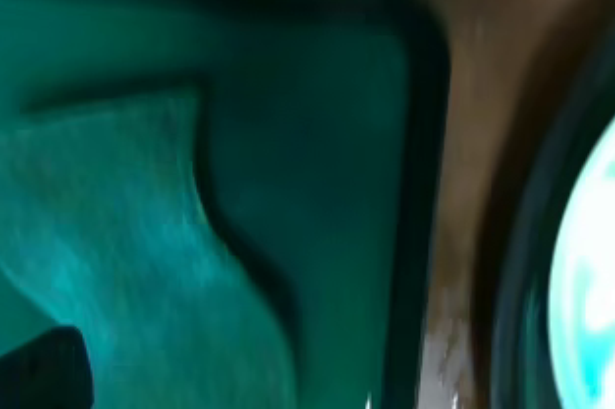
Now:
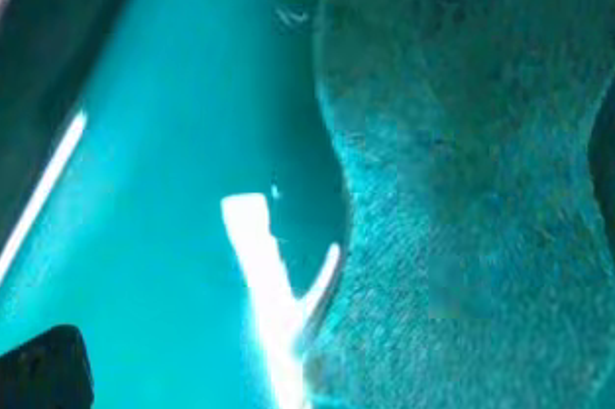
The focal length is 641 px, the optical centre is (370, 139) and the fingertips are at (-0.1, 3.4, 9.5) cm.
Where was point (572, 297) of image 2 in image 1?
[232, 337]
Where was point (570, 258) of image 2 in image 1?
[220, 311]
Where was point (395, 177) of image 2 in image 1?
[78, 307]
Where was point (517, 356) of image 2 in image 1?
[211, 396]
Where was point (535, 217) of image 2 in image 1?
[182, 294]
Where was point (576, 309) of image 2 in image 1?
[239, 344]
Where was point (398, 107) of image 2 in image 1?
[55, 264]
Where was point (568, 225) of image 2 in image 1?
[211, 288]
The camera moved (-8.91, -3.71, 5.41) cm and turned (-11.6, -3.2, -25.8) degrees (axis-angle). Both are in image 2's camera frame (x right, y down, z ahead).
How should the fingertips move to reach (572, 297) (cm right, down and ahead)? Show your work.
Same point in image 1: (232, 337)
Lens distortion: small
With the camera's turn undone = (232, 337) rotated by (11.6, 3.2, 25.8) degrees = (231, 136)
Disparity in x = 231 - 572 = -341 px
Pixels from centre = 231 - 370 = -139 px
Depth = (focal length * move right - pixels from centre * move ahead) / disparity = (641 * (-8.91) - (-139) * 5.41) / (-341) = (-5711.31 - (-751.99)) / (-341) = -4959.32 / (-341) = 14.5 cm
Right of the camera = (x - centre x) * depth / focal length = (572 - 370) * 14.5 / 641 = 4.6 cm
Down from the camera = (y - centre y) * depth / focal length = (297 - 139) * 14.5 / 641 = 3.6 cm
Offset = (right, down, depth) - fingertips = (4.6, 3.6, 14.5) - (-0.1, 3.4, 9.5) = (4.7, 0.2, 5.0) cm
Between the fingers? no
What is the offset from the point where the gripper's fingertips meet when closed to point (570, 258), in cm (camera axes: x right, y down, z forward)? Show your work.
Same point in image 1: (220, 311)
Lens distortion: small
With the camera's turn undone = (220, 311) rotated by (11.6, 3.2, 25.8) degrees = (230, 109)
Disparity in x = 230 - 570 = -340 px
Pixels from centre = 230 - 370 = -140 px
Depth = (focal length * move right - pixels from centre * move ahead) / disparity = (641 * (-8.91) - (-140) * 5.41) / (-340) = (-5711.31 - (-757.4)) / (-340) = -4953.91 / (-340) = 14.6 cm
Right of the camera = (x - centre x) * depth / focal length = (570 - 370) * 14.6 / 641 = 4.6 cm
Down from the camera = (y - centre y) * depth / focal length = (258 - 139) * 14.6 / 641 = 2.7 cm
Offset = (right, down, depth) - fingertips = (4.6, 2.7, 14.6) - (-0.1, 3.4, 9.5) = (4.7, -0.7, 5.1) cm
Between the fingers? no
